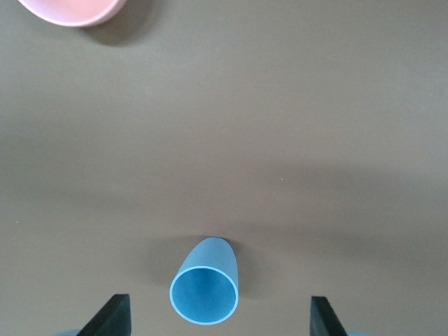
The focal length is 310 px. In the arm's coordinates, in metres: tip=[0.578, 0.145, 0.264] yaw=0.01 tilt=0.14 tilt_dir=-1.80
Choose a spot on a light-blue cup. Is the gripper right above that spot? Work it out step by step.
Light-blue cup: pixel (203, 291)
Spot straight below the gripper: (239, 187)
Offset right in the image ≈ -0.048 m
Offset up in the image ≈ -0.129 m
Image right, in the arm's axes = (cos(yaw), sin(yaw)) = (cos(0.01), sin(0.01)) = (1.000, 0.010)
Image up, in the arm's axes = (-sin(yaw), cos(yaw)) = (-0.010, 1.000)
Move = offset right · image right + offset up · image up = -0.048 · (1.000, 0.010) + (-0.129) · (-0.010, 1.000) = (-0.047, -0.129) m
Target = tip + move = (0.578, 0.145) + (-0.047, -0.129) = (0.531, 0.016) m
Length of the move = √((-0.047)² + (-0.129)²) = 0.137 m
Lined up (within 0.02 m)? 0.137 ≥ 0.02, so no
